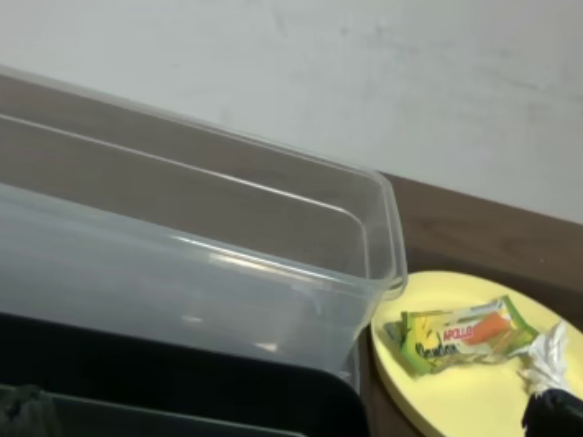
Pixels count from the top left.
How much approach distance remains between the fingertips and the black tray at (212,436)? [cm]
12.7
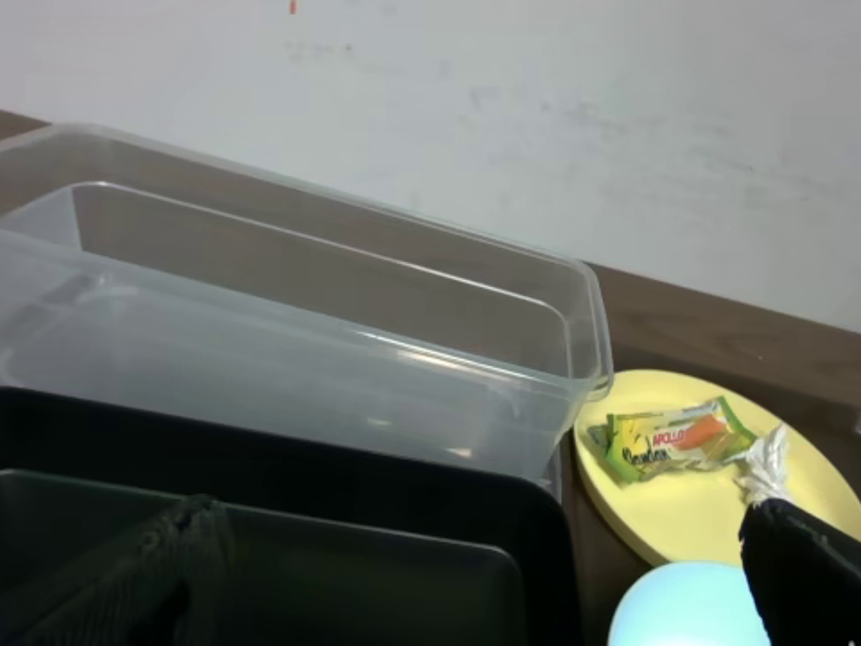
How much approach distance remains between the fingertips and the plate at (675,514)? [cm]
18.1
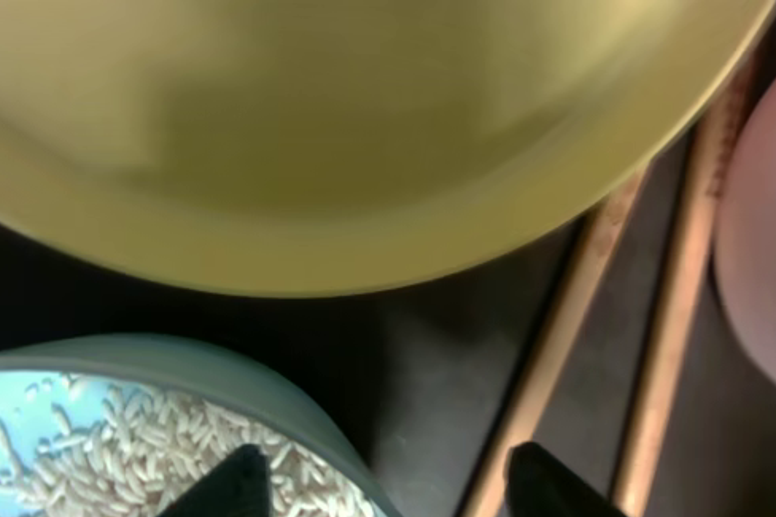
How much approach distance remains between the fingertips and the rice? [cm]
0.7
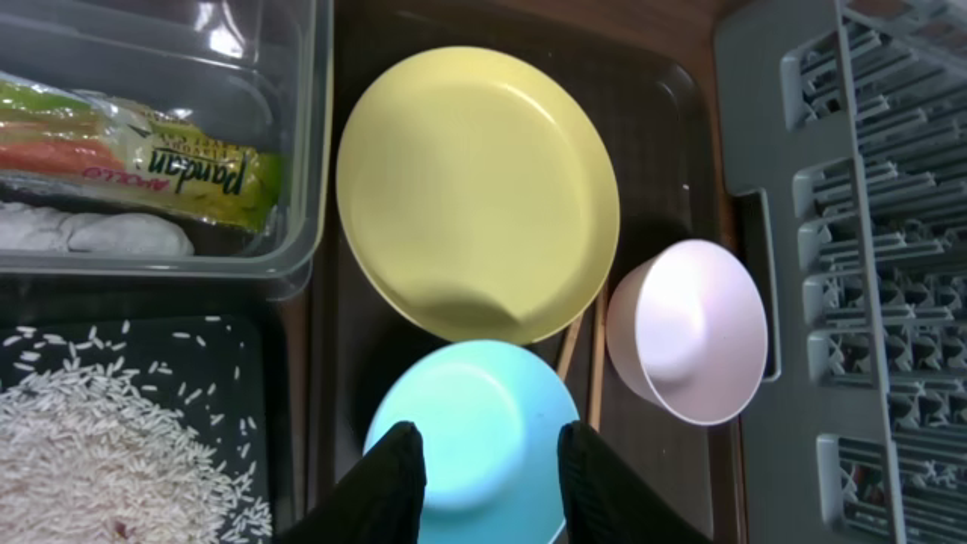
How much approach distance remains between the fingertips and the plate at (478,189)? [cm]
23.3
